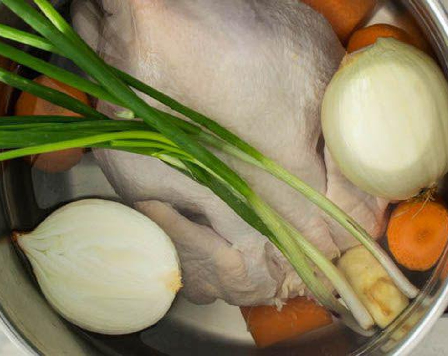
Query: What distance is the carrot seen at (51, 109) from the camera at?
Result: 20.7 in
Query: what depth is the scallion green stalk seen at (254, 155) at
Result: 19.3 in
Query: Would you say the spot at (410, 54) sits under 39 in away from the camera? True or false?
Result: True
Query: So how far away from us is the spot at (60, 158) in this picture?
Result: 21.5 in
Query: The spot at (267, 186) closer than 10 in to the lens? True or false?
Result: False
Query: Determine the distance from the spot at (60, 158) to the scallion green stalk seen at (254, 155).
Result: 4.8 in
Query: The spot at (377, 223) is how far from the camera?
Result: 20.5 in
